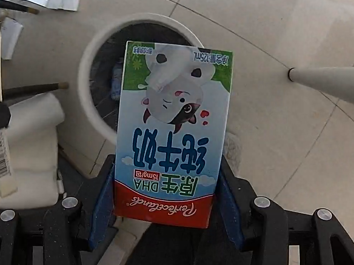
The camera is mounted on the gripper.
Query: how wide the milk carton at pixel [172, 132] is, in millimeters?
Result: 49mm
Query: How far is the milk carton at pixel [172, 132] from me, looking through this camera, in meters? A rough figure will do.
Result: 0.10m
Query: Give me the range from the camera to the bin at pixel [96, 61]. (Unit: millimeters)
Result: 411mm
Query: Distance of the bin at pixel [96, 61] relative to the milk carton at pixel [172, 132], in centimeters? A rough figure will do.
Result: 35cm
